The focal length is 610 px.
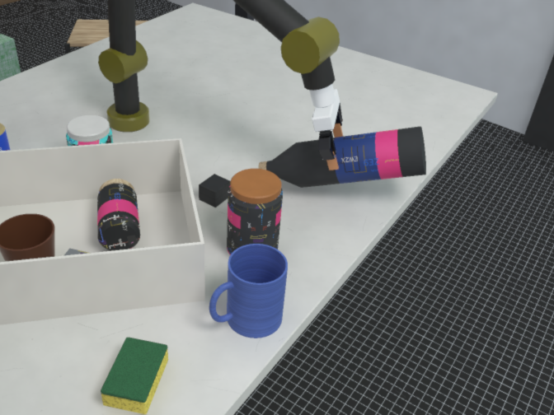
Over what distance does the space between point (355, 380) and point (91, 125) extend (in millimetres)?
1162

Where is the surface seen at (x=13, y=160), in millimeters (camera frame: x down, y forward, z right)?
(-83, 1061, -467)

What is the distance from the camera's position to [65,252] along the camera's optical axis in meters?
1.03

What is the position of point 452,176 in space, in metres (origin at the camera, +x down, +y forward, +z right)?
(-0.140, 2.801, 0.793)

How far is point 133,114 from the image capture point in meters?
1.35

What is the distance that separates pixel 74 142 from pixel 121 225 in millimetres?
227

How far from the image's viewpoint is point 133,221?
1012 mm

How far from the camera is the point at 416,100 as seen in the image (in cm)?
156.7

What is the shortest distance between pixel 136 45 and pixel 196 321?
657 millimetres

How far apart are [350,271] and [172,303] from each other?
1.041 ft

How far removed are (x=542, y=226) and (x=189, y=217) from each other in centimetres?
194.6

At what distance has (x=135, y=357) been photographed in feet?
2.71

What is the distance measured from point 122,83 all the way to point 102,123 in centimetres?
18.7

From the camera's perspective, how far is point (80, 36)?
191.7 centimetres

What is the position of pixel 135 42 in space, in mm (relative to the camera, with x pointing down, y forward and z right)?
(-347, 1266, -296)

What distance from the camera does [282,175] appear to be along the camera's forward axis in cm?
116.9

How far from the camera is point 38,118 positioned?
1.38 meters

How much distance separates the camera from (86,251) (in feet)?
3.38
